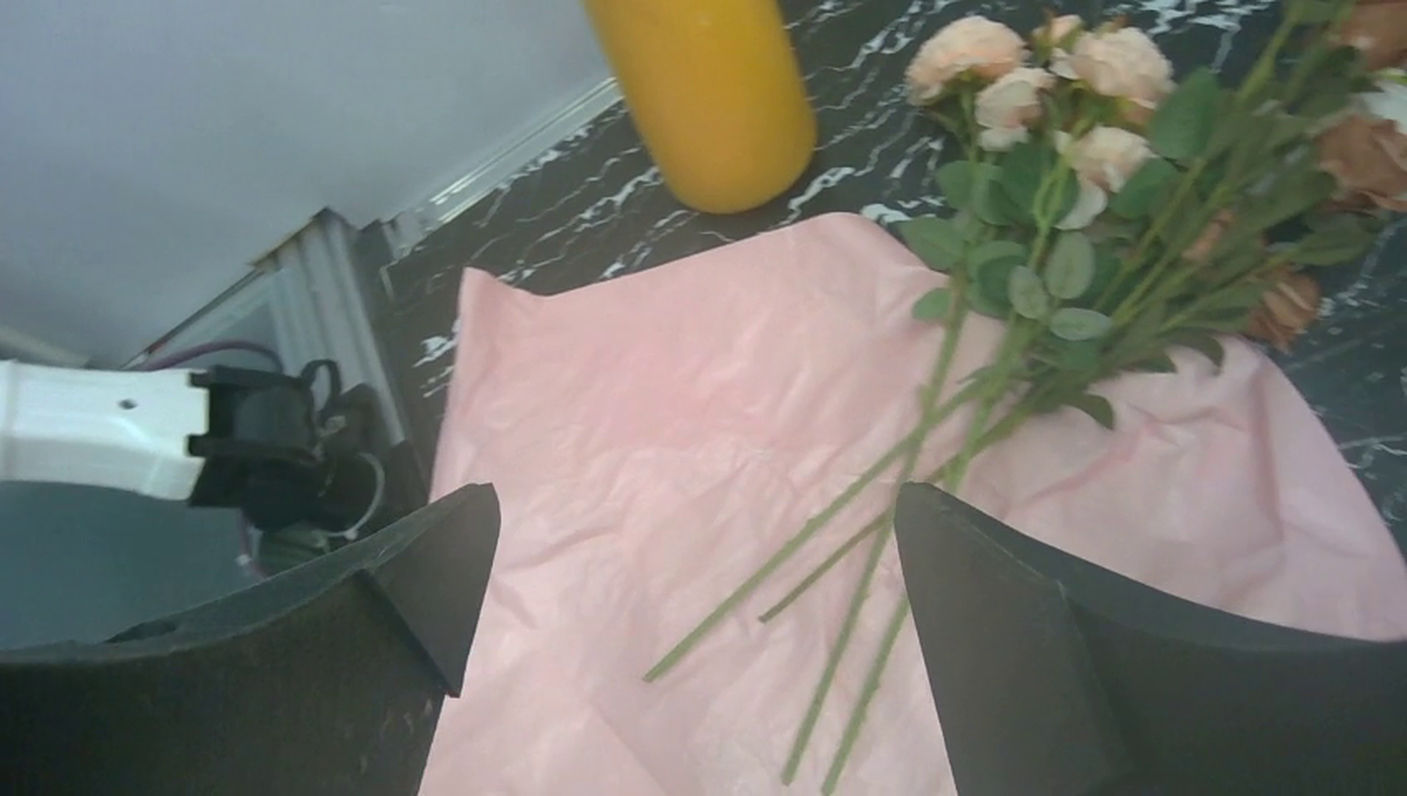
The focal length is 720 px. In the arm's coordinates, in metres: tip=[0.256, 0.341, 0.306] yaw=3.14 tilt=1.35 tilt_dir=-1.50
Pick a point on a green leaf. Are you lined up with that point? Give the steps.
Green leaf: pixel (1185, 120)
Spot straight below the gripper: (858, 661)
Offset right in the image ≈ 0.212 m
Offset up in the image ≈ 0.255 m
Image right, in the arm's axes = (cos(yaw), sin(yaw)) = (cos(3.14), sin(3.14)) = (-1.000, 0.002)
Image up, in the arm's axes = (-sin(yaw), cos(yaw)) = (-0.002, -1.000)
Move = offset right * image right + offset up * image up = 0.212 * (-1.000, 0.002) + 0.255 * (-0.002, -1.000) = (-0.213, -0.255) m
New position = tip + move = (0.256, 0.341) + (-0.213, -0.255) = (0.043, 0.086) m
Length of the move = sqrt((-0.213)^2 + (-0.255)^2) = 0.332 m
Lined up (within 0.02 m)? 0.332 >= 0.02, so no
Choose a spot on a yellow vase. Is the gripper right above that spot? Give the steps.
Yellow vase: pixel (701, 57)
Spot straight below the gripper: (858, 661)
Offset right in the image ≈ -0.038 m
Offset up in the image ≈ 0.316 m
Image right, in the arm's axes = (cos(yaw), sin(yaw)) = (cos(3.14), sin(3.14)) = (-1.000, 0.002)
Image up, in the arm's axes = (-sin(yaw), cos(yaw)) = (-0.002, -1.000)
Move = offset right * image right + offset up * image up = -0.038 * (-1.000, 0.002) + 0.316 * (-0.002, -1.000) = (0.037, -0.316) m
New position = tip + move = (0.256, 0.341) + (0.037, -0.316) = (0.293, 0.025) m
Length of the move = sqrt(0.037^2 + (-0.316)^2) = 0.318 m
Lined up (within 0.02 m)? 0.318 >= 0.02, so no
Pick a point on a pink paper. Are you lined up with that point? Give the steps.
Pink paper: pixel (681, 397)
Spot straight below the gripper: (858, 661)
Offset right in the image ≈ -0.101 m
Offset up in the image ≈ 0.177 m
Image right, in the arm's axes = (cos(yaw), sin(yaw)) = (cos(3.14), sin(3.14)) = (-1.000, 0.002)
Image up, in the arm's axes = (-sin(yaw), cos(yaw)) = (-0.002, -1.000)
Move = offset right * image right + offset up * image up = -0.101 * (-1.000, 0.002) + 0.177 * (-0.002, -1.000) = (0.101, -0.177) m
New position = tip + move = (0.256, 0.341) + (0.101, -0.177) = (0.357, 0.164) m
Length of the move = sqrt(0.101^2 + (-0.177)^2) = 0.204 m
Lined up (within 0.02 m)? 0.204 >= 0.02, so no
